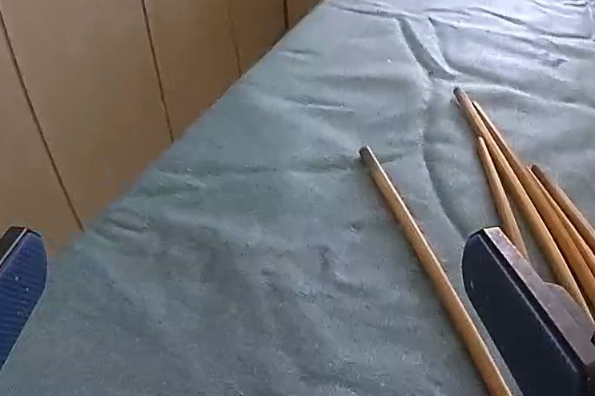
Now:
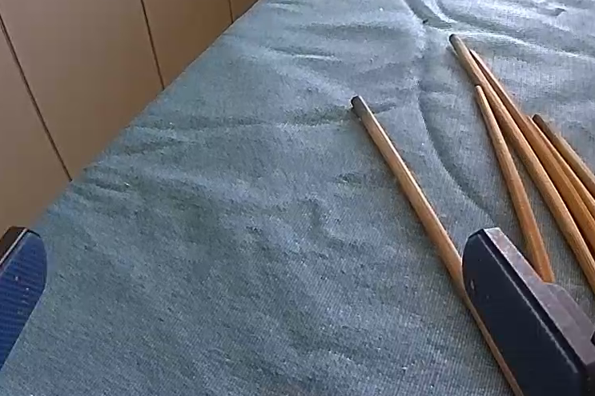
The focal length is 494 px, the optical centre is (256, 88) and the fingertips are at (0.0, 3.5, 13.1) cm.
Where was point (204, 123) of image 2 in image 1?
[219, 169]
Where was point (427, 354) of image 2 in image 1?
[427, 388]
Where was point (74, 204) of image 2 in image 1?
[93, 242]
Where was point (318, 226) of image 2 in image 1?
[327, 269]
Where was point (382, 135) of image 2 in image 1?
[388, 184]
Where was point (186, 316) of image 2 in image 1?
[202, 351]
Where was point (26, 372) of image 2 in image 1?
out of view
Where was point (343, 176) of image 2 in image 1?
[351, 222]
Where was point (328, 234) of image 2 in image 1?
[337, 276]
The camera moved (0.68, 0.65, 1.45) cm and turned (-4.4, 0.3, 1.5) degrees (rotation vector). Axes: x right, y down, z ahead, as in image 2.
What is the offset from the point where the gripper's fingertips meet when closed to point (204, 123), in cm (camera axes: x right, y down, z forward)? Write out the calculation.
Match in image 1: (219, 169)
Lens distortion: small
Corrected for the turn = (219, 169) rotated by (4.4, -0.3, -1.5) degrees = (218, 131)
Disparity in x = 218 - 204 = 14 px
Pixels from centre = 218 - 256 = -38 px
Depth = (focal length · move right - pixels from centre · move ahead) / disparity = (494 · 0.68 - (-38) · 1.45) / 14 = (335.92 - (-55.1)) / 14 = 391.02 / 14 = 27.9 cm
Right of the camera = (x - centre x) · depth / focal length = (204 - 256) · 27.9 / 494 = -2.9 cm
Down from the camera = (y - centre y) · depth / focal length = (123 - 88) · 27.9 / 494 = 2.0 cm
From the fingertips = (right, down, depth) - fingertips = (-2.9, 2.0, 27.9) - (0.0, 3.5, 13.1) = (-2.9, -1.5, 14.8) cm
Between the fingers? no
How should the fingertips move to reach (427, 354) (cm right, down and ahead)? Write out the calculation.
Match in image 1: (427, 388)
Lens distortion: too large to triangulate
Depth ≈ 16.1 cm
Right of the camera ≈ 6.6 cm
Down from the camera ≈ 10.2 cm
From the fingertips = (right, down, depth) - fingertips = (6.6, 10.2, 16.1) - (0.0, 3.5, 13.1) = (6.6, 6.7, 3.0) cm
Between the fingers? no
